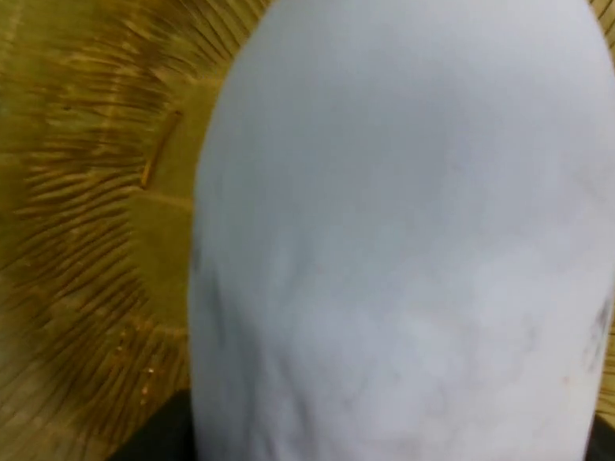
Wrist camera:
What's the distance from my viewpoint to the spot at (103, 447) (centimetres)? 22 centimetres
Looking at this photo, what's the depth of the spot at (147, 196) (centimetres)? 23 centimetres
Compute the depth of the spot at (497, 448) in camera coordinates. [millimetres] 83 millimetres
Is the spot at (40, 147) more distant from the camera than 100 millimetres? yes
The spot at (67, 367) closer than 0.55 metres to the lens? yes
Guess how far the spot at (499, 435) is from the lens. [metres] 0.08 metres
